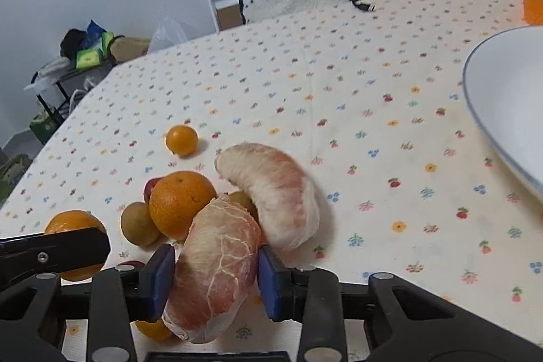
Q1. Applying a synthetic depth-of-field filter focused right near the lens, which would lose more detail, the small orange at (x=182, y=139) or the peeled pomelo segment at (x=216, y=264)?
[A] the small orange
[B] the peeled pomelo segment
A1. A

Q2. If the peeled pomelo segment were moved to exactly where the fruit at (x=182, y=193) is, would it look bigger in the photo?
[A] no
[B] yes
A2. A

